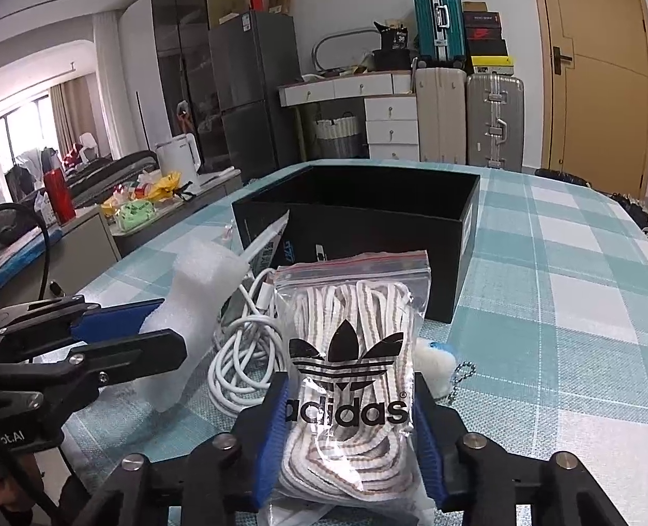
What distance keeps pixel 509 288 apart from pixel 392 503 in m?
0.194

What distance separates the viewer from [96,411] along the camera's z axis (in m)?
0.160

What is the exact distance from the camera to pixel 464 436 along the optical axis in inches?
2.71

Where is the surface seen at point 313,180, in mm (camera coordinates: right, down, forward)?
(-11, -86, 324)

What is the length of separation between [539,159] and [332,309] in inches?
94.17

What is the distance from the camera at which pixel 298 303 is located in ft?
0.456

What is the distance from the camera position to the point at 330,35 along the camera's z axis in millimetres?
1958

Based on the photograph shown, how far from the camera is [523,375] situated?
0.474 ft

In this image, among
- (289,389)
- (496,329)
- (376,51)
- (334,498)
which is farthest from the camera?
(376,51)

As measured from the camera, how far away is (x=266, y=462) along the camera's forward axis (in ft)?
0.231

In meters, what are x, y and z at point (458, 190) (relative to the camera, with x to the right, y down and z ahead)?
(0.114, -0.066, 0.254)

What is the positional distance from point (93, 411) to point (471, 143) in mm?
1959

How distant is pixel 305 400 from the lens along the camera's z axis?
10.2 cm

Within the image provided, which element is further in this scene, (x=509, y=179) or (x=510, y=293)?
(x=509, y=179)

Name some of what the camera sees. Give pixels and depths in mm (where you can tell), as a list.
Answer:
- white fluffy keychain [434,362]: 130 mm
- open black box [468,235]
- tablecloth [592,308]: 178 mm
- white cable [243,354]

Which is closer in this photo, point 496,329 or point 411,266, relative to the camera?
point 411,266

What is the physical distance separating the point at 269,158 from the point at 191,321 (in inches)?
93.08

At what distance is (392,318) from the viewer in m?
0.119
